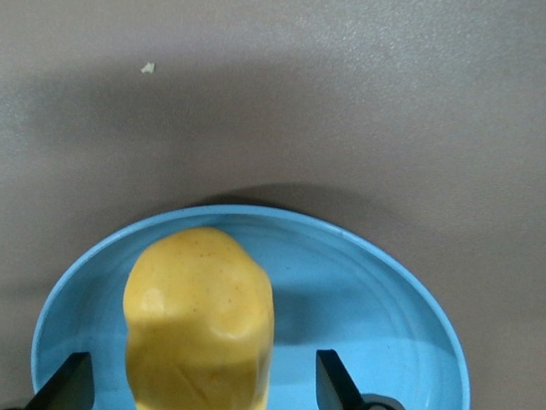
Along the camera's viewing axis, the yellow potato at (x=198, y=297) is 0.133 meters out.
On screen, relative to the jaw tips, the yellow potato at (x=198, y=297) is higher.
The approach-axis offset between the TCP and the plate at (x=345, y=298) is 0.011 meters.
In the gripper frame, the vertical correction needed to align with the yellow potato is 0.036 meters up.
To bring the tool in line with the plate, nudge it right.
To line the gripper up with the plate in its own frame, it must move 0.023 meters up.
